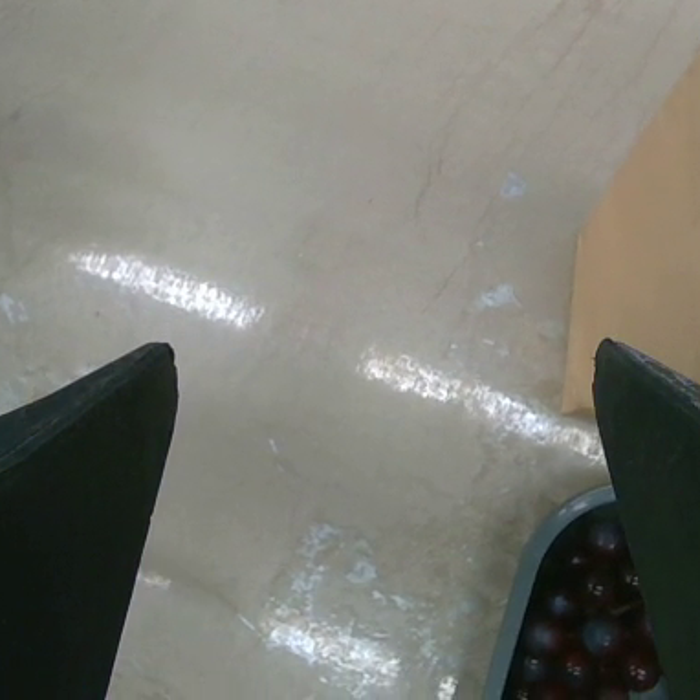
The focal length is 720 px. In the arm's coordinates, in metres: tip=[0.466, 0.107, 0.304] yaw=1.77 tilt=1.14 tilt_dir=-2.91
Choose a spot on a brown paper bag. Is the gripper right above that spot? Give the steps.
Brown paper bag: pixel (662, 288)
Where the gripper would land: (421, 427)
Error right in the picture ≈ 0.088 m
Error up in the picture ≈ 0.036 m
Picture right, in the arm's axes = (cos(yaw), sin(yaw)) = (cos(1.77), sin(1.77)) = (-0.198, 0.980)
Picture up, in the arm's axes = (-sin(yaw), cos(yaw)) = (-0.980, -0.198)
Move = error right · picture right + error up · picture up = 0.088 · (-0.198, 0.980) + 0.036 · (-0.980, -0.198) = (-0.053, 0.079) m
Target = tip + move = (0.466, 0.107) + (-0.053, 0.079) = (0.413, 0.186) m
Length of the move = √((-0.053)² + 0.079²) = 0.095 m
Lined up (within 0.02 m)? 0.095 ≥ 0.02, so no
